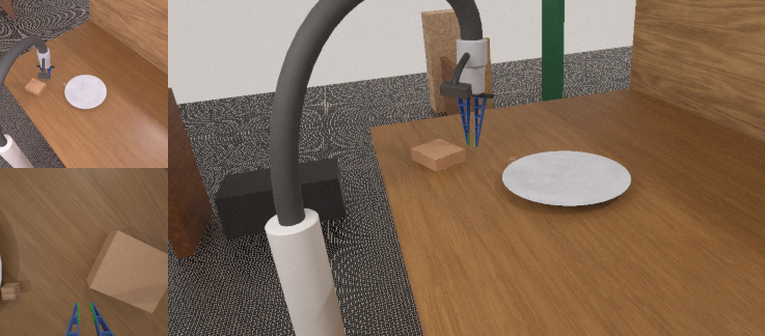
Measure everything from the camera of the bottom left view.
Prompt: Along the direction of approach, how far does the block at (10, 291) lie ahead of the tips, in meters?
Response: 0.006 meters

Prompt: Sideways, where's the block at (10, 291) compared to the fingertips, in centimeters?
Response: 9.9 centimeters to the left

